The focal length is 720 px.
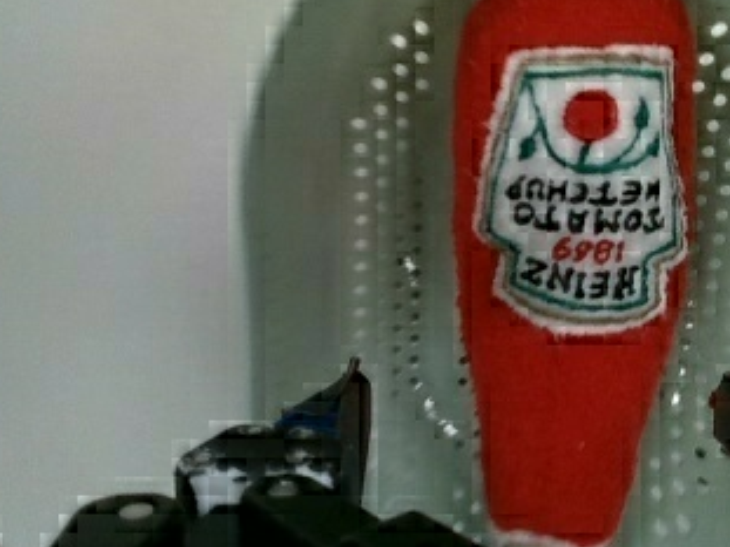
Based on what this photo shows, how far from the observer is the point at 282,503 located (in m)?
0.10

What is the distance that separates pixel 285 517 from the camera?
96mm

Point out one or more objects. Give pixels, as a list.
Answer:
- pale green strainer (395, 224)
- ketchup (576, 224)

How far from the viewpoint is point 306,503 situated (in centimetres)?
9.9

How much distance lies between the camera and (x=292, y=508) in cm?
9.8
